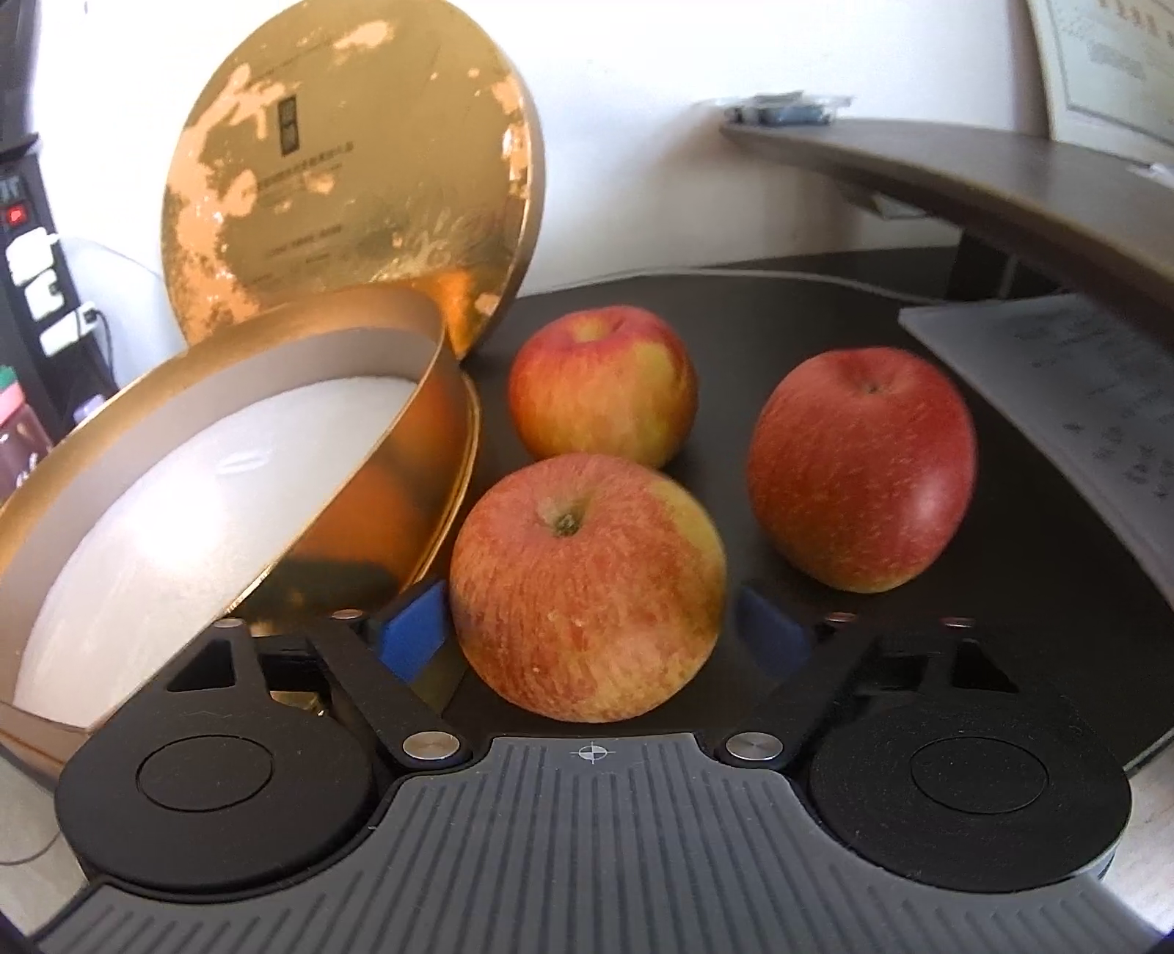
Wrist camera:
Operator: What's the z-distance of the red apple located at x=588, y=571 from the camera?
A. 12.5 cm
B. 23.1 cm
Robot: A
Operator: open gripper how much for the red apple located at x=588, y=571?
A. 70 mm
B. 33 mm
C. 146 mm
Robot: A
